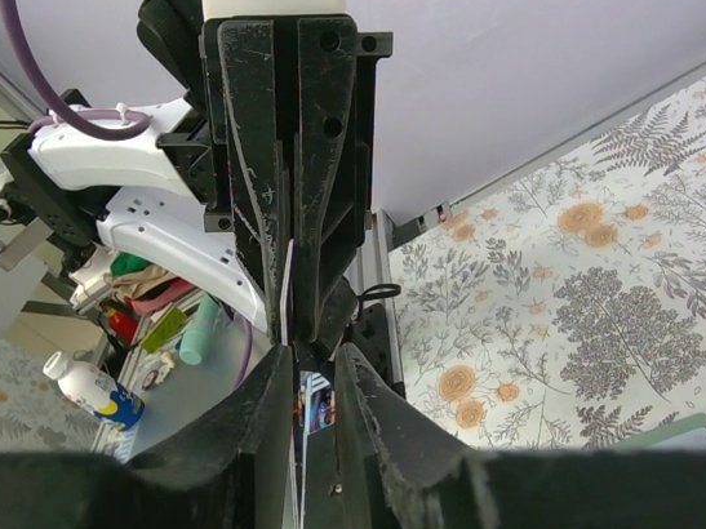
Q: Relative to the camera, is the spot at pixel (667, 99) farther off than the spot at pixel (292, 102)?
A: yes
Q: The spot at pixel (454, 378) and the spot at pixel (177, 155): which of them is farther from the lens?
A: spot at pixel (454, 378)
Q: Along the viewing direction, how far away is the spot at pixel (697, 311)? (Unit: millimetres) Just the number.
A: 452
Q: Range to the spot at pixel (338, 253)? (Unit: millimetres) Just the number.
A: 250
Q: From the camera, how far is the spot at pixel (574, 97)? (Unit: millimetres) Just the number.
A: 758
